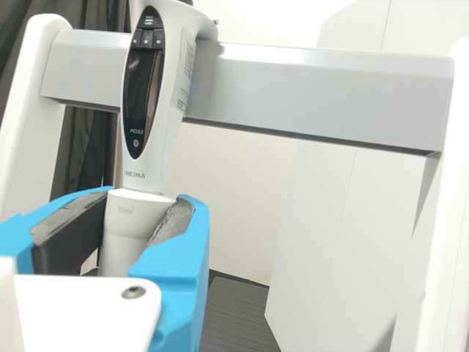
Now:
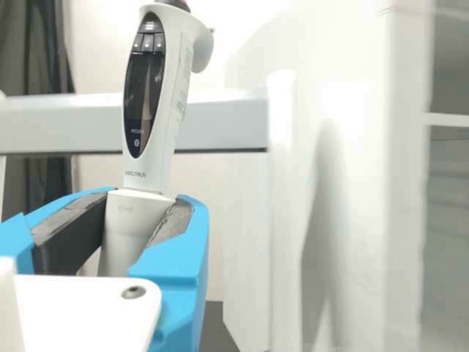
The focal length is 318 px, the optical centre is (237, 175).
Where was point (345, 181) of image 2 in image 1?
out of view
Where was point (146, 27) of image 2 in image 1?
moved
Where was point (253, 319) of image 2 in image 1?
[315, 335]
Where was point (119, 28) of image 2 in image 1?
out of view
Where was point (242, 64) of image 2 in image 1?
[351, 26]
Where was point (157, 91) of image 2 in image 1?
moved
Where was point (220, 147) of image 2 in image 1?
[361, 140]
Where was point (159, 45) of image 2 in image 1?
moved
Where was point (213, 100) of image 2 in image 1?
[363, 69]
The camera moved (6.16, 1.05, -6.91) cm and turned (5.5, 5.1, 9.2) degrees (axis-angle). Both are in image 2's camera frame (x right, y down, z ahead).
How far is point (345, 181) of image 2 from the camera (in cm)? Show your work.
Same point in image 1: out of view, so can't triangulate
Depth by eye ≈ 24.6 cm
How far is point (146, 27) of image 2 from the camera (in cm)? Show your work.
Same point in image 1: it moved, so can't triangulate
Depth by eye ≈ 12.2 cm
